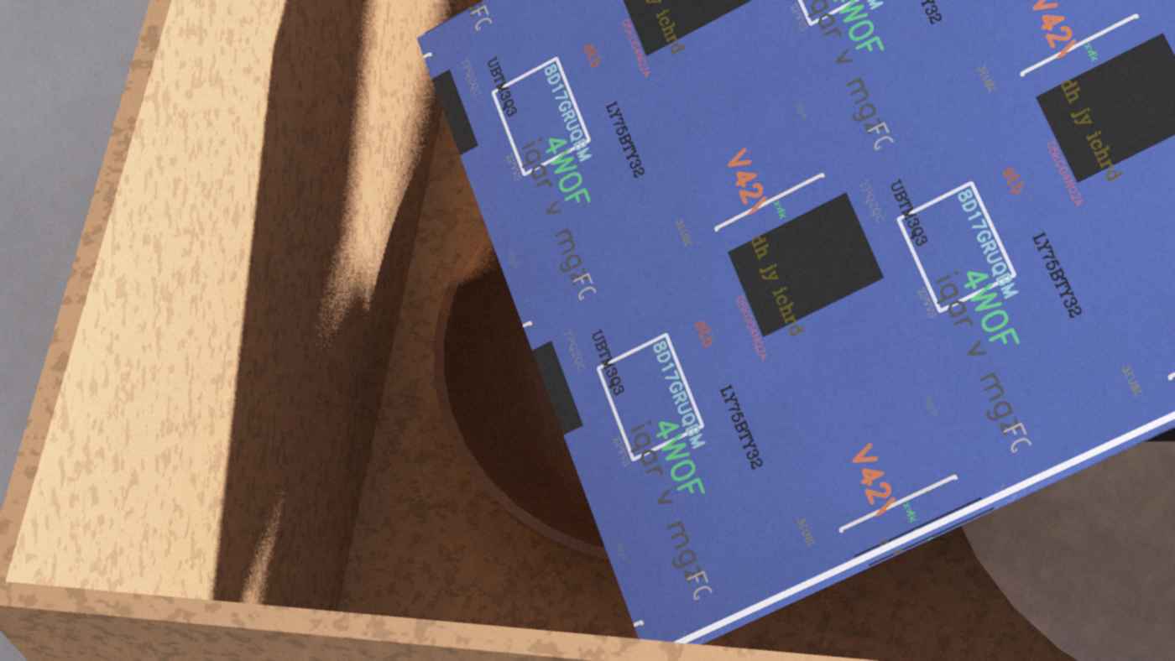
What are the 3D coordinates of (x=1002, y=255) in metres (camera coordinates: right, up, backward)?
(0.088, 0.016, -0.486)

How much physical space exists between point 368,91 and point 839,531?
0.794 ft

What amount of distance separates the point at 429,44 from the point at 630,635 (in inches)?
7.56

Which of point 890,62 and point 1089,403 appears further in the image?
point 890,62

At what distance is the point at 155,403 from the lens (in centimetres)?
51.4

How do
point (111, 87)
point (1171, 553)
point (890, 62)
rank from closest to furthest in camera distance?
1. point (890, 62)
2. point (1171, 553)
3. point (111, 87)

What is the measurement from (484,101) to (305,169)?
0.086m

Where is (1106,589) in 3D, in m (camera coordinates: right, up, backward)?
(0.142, -0.071, -0.627)

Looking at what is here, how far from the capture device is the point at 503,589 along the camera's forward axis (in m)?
0.665

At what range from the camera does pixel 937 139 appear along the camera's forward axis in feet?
1.633

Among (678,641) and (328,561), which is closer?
(678,641)

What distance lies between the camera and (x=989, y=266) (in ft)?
1.595

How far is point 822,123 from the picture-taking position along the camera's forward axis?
0.509 metres

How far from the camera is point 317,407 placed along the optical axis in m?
0.636

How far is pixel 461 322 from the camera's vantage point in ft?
2.203

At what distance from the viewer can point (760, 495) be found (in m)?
0.493

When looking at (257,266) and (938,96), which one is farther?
(257,266)

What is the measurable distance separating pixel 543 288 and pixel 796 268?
6.0 cm

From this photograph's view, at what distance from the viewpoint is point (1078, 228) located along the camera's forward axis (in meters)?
0.481

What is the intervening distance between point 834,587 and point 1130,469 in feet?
0.294

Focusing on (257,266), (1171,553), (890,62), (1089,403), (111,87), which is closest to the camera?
(1089,403)

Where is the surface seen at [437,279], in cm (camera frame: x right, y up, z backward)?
(-4.7, 1.6, -72.0)

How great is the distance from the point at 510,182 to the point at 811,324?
0.271ft
